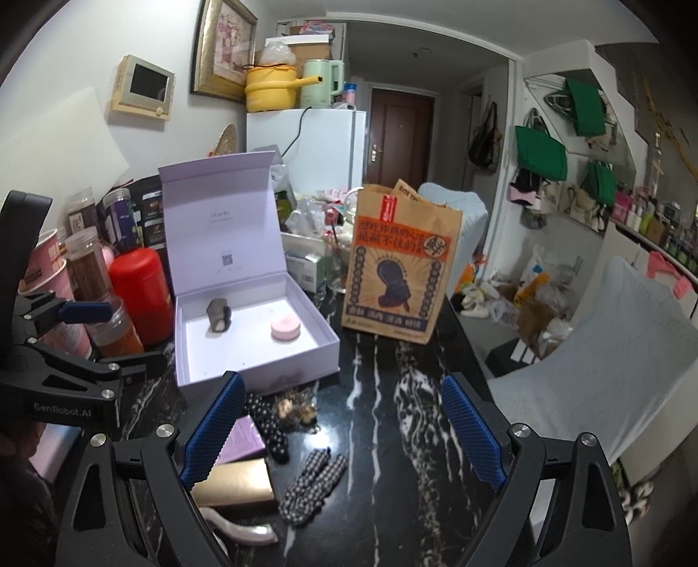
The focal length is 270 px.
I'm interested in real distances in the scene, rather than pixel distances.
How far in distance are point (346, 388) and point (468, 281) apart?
6.243ft

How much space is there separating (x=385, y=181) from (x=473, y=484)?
3946 millimetres

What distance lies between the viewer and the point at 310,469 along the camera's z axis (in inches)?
9.10

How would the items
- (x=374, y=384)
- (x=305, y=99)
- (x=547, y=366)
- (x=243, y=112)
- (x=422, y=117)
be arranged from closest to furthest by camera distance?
(x=374, y=384) < (x=547, y=366) < (x=305, y=99) < (x=243, y=112) < (x=422, y=117)

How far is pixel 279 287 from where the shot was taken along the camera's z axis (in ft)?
1.71

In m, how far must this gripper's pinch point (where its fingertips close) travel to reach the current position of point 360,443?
0.21

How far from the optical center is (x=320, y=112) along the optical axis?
0.90 m

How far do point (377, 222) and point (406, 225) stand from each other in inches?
1.61

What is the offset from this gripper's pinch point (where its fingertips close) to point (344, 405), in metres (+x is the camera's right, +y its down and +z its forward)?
(0.000, 0.106, 0.205)

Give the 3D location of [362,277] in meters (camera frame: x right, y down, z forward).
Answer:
(0.029, -0.032, 0.418)

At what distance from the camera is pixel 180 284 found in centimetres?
42.2

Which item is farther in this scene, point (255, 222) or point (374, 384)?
point (255, 222)

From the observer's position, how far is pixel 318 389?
0.35m

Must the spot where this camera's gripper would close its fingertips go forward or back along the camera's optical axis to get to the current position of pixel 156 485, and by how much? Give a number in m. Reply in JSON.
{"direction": "back", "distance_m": 0.083}

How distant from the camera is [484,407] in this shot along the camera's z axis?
0.09 meters

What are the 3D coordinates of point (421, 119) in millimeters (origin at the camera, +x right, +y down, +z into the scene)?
(1101, -2532, 3097)

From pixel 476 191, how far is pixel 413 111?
1.92 meters

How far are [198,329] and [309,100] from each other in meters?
1.01

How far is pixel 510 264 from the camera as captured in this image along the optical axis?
1907 millimetres

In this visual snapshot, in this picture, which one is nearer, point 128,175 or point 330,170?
point 128,175

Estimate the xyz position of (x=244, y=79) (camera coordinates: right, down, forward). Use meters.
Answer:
(-0.426, -0.942, 0.815)

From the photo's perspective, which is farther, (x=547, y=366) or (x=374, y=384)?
(x=547, y=366)

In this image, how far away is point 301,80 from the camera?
0.78 m

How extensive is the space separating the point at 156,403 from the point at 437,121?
4.14m

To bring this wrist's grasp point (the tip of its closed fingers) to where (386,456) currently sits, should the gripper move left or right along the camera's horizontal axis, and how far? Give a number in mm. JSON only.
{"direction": "right", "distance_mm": 49}

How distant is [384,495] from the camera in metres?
0.23

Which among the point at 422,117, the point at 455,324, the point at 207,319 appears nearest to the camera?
the point at 207,319
